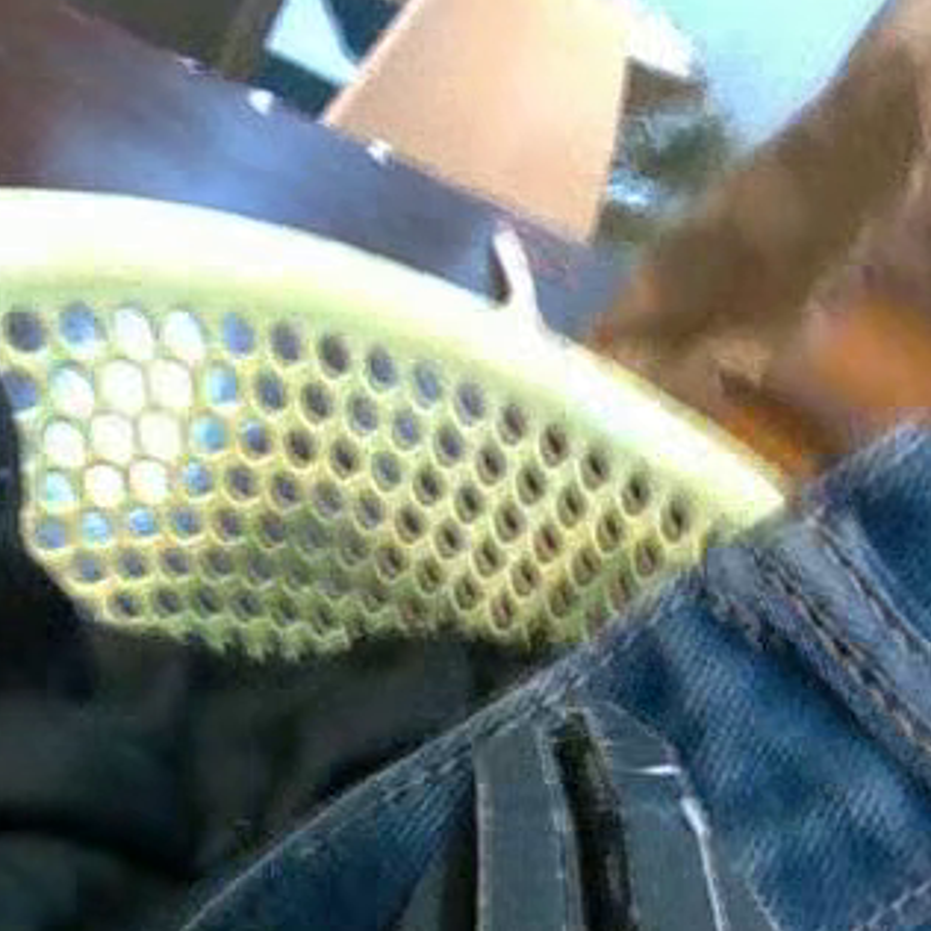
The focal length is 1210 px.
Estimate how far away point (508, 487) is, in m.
0.305
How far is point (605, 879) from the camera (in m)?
0.080
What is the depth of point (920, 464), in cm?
13.2
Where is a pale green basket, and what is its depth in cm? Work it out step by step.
Position in the image: (299, 446)
Edges: (261, 654), (356, 250)
Apparent span = sqrt((356 - 261)^2 + (654 - 250)^2) = 415 px
Physical span: about 9.8 cm
Depth = focal length * physical span / apparent span = 1210 * 9.8 / 415 = 28.6 cm
